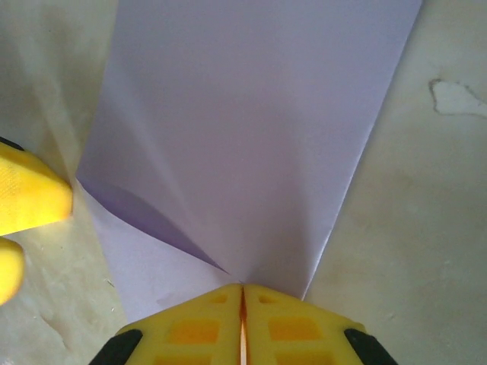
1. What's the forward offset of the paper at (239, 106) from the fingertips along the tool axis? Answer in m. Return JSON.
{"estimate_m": 0.022}
